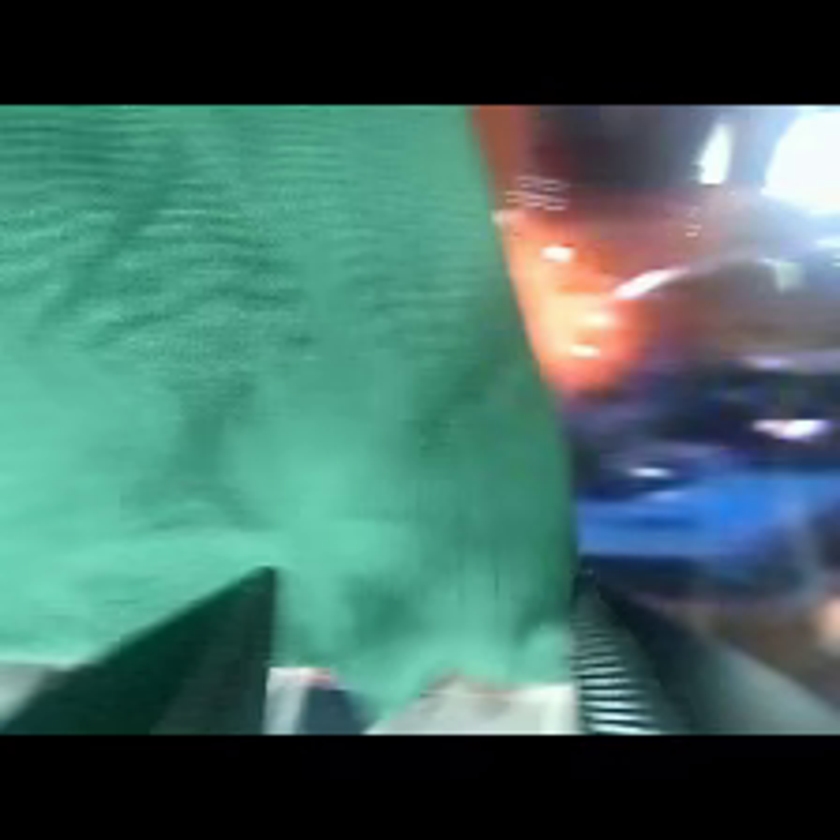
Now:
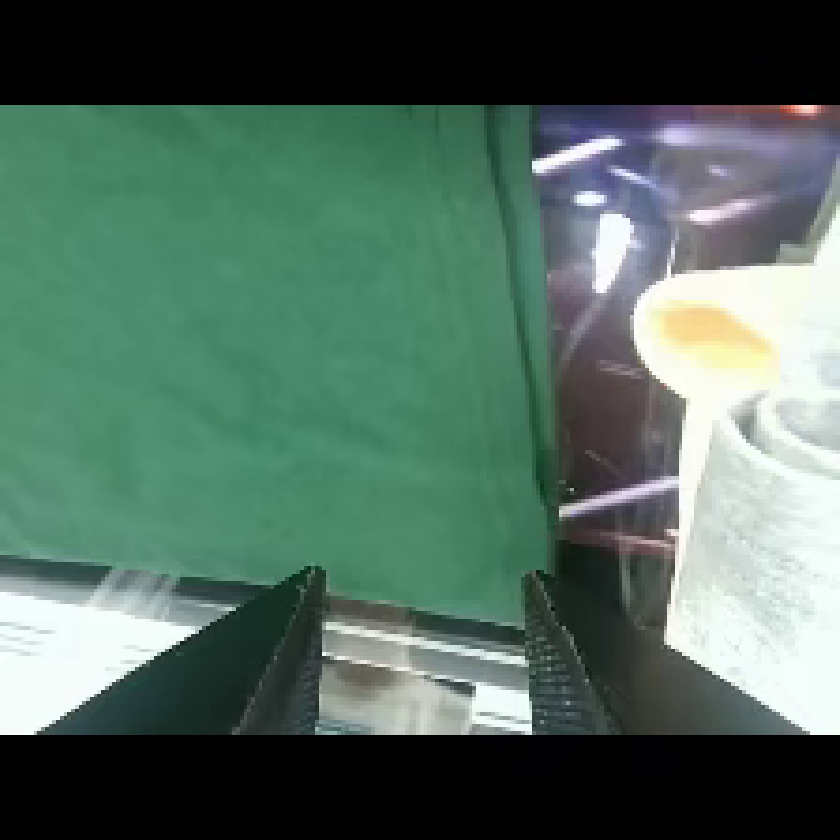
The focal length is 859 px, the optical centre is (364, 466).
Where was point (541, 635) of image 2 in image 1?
on the gripper
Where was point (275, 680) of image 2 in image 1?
on the gripper
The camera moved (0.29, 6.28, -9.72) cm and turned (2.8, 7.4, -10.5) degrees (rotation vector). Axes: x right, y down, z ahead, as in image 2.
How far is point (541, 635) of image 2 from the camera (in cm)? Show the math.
Match in image 1: it moves with the camera, so can't triangulate
Depth by eye ≈ 15.1 cm
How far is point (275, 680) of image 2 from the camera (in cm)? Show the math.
Match in image 1: it moves with the camera, so can't triangulate
Depth by eye ≈ 13.1 cm
